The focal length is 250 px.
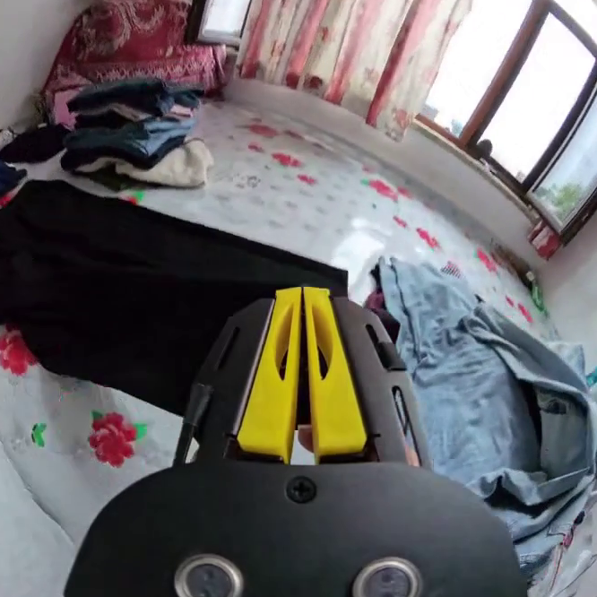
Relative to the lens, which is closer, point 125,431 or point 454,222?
point 125,431

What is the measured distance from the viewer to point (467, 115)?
123.8cm

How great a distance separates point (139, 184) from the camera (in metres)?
0.65

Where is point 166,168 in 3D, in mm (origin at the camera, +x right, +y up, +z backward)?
(-412, 404, -658)

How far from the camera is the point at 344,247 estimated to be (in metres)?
0.79

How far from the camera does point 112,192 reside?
23.41 inches

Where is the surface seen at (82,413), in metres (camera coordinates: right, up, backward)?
(-0.352, -0.190, -0.291)

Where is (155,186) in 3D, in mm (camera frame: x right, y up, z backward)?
(-451, 355, -669)

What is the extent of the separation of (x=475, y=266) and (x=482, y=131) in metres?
1.08

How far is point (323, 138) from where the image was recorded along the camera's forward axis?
1.42m

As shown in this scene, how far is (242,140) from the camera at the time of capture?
1066mm

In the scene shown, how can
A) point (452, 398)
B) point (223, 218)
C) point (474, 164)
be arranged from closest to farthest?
point (452, 398), point (223, 218), point (474, 164)

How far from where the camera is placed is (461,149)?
1309mm

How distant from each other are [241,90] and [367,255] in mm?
1607

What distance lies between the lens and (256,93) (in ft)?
4.61

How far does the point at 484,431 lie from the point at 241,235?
0.73 meters

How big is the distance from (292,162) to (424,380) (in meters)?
1.03

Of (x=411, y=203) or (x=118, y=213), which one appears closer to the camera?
(x=118, y=213)

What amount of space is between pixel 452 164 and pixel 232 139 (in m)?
1.32

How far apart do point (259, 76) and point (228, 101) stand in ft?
1.16

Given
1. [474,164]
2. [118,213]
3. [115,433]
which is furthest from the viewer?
[474,164]

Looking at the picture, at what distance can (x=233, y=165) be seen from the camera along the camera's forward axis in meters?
0.89
